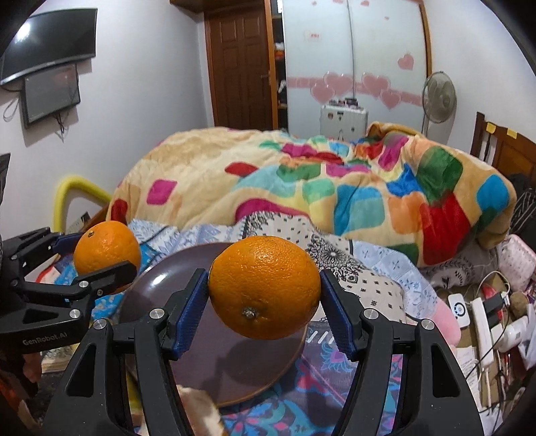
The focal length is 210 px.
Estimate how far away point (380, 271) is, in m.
0.331
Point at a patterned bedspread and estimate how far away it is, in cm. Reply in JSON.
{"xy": [415, 196], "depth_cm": 39.1}
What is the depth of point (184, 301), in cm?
8.2
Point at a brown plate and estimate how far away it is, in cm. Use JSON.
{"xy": [233, 367], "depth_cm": 14.1}
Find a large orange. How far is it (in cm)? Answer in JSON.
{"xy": [263, 282], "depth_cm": 9.3}
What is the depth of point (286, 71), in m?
1.504
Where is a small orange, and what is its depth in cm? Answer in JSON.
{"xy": [109, 244], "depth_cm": 12.5}
